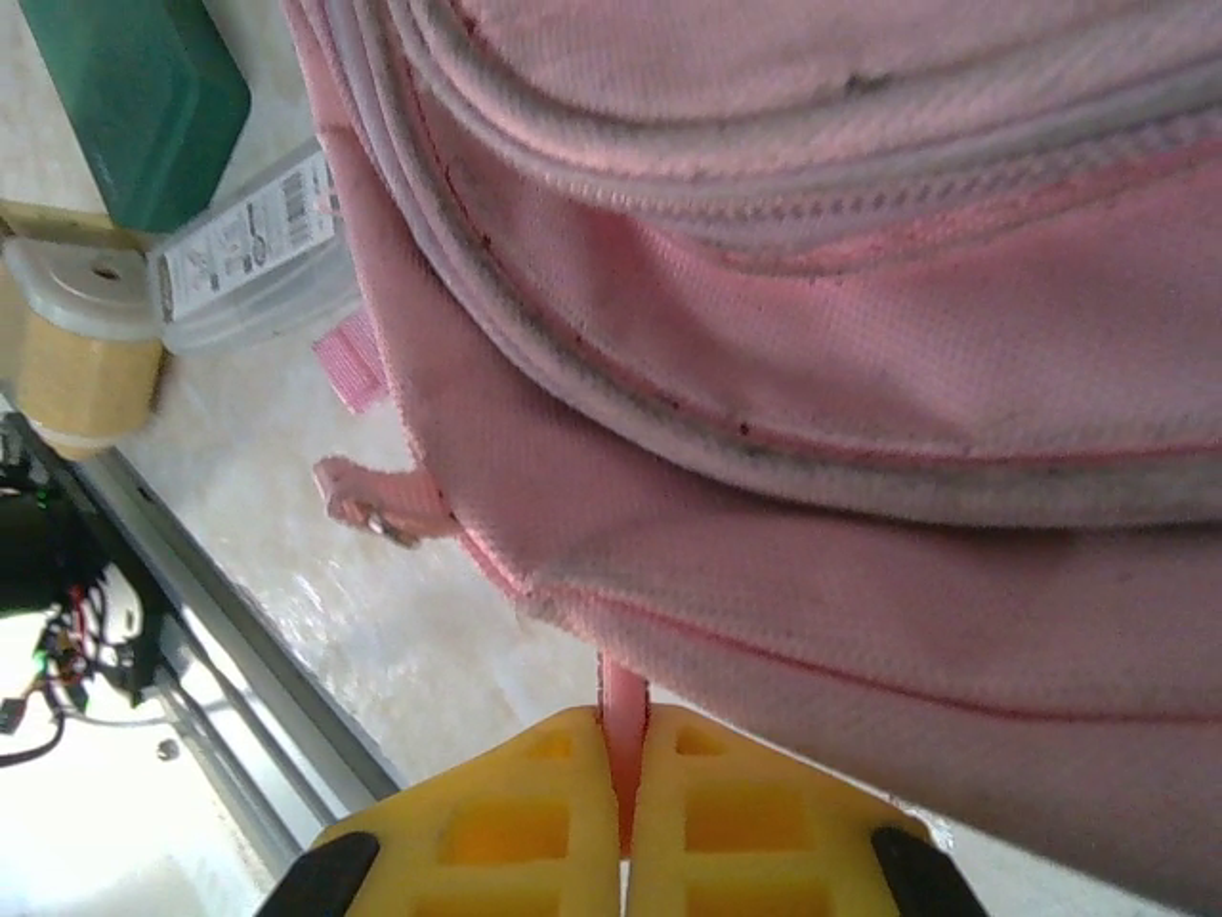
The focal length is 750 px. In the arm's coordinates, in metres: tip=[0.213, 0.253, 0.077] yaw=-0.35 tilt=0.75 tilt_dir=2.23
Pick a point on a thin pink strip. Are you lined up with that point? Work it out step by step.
Thin pink strip: pixel (623, 694)
Going straight down, the gripper lands at: (828, 625)
Error right in the picture ≈ 0.006 m (measured parallel to the ground, though from here the point appears left of the landing spot)
Error up in the picture ≈ 0.011 m (measured parallel to the ground, though from here the point appears below the landing spot)
Picture right, in the arm's axes = (cos(yaw), sin(yaw)) = (cos(-0.35), sin(-0.35)) = (0.939, -0.343)
Picture up, in the arm's axes = (-sin(yaw), cos(yaw)) = (0.343, 0.939)
Move = error right · picture right + error up · picture up = 0.006 · (0.939, -0.343) + 0.011 · (0.343, 0.939) = (0.009, 0.008) m
Target = tip + move = (0.213, 0.253) + (0.009, 0.008) = (0.222, 0.261) m
Length of the move = √(0.009² + 0.008²) = 0.012 m
Lined up (within 0.02 m)? 0.012 < 0.02, so yes
